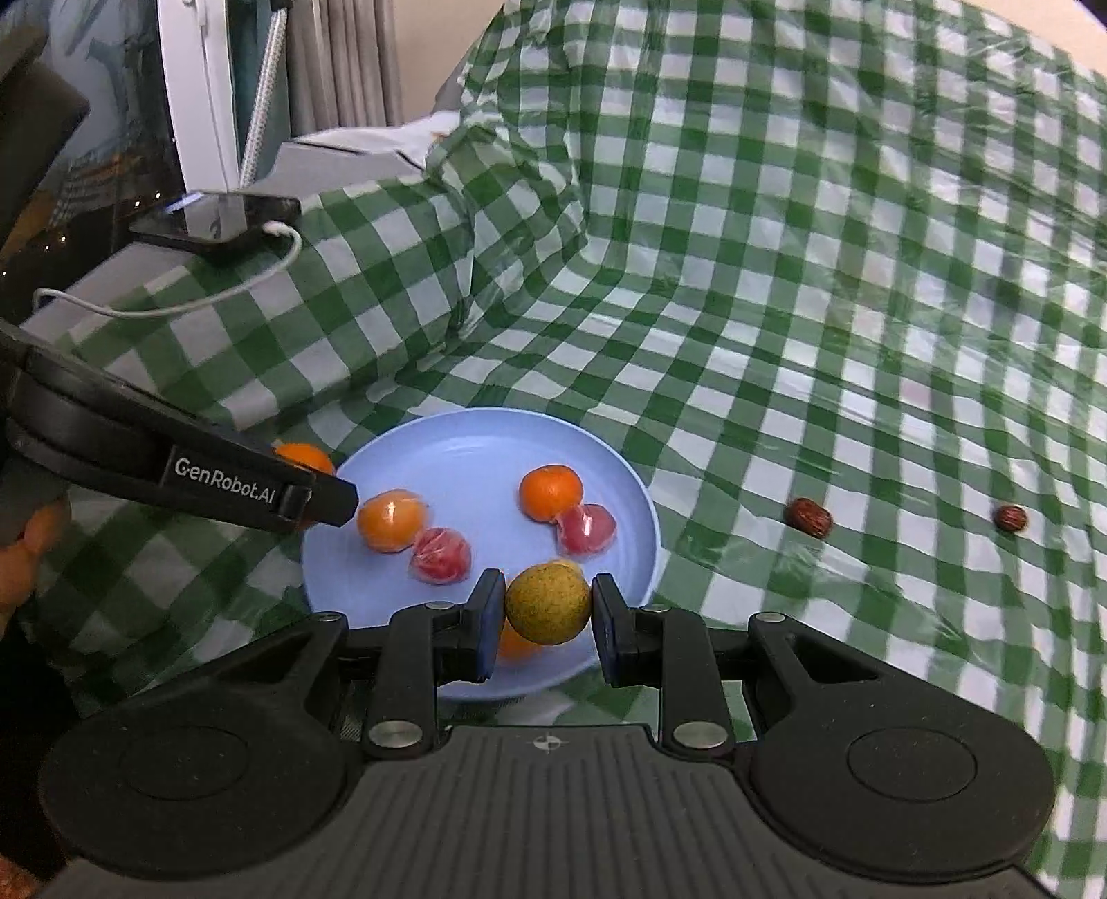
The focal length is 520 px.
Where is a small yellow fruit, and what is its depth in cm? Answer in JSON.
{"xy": [547, 604], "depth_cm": 13.3}
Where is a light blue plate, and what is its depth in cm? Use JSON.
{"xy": [467, 460], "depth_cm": 33.7}
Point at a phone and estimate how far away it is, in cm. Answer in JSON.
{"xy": [213, 226], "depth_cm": 26.9}
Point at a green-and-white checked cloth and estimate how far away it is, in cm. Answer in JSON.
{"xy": [789, 247], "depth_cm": 44.5}
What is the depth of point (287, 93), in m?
0.583
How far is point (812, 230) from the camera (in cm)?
42.9
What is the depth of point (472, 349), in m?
0.438
